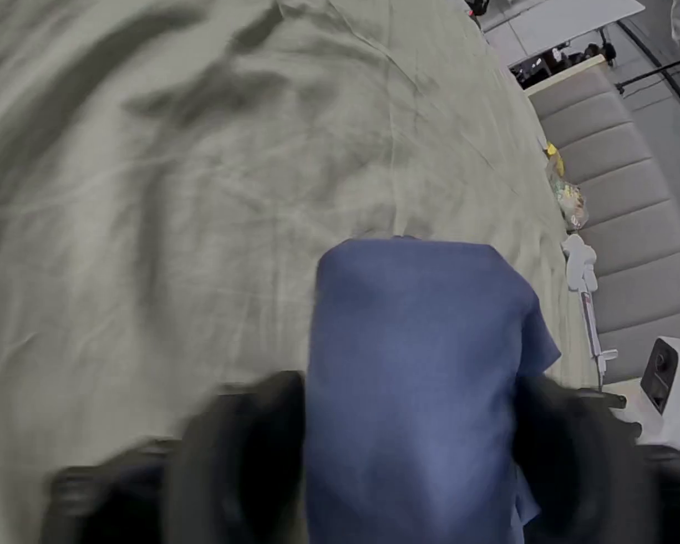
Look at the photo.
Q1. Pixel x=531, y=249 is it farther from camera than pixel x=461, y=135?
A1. Yes

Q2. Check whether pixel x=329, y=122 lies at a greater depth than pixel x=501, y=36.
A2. No

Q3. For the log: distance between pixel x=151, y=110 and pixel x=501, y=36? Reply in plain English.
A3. ~357.3 centimetres

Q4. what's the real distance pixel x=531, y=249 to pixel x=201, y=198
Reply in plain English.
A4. About 40.3 centimetres apart.

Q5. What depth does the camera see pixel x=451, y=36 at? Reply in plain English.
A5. About 41.1 centimetres.

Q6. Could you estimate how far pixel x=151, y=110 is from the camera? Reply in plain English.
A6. About 8.9 centimetres from the camera.

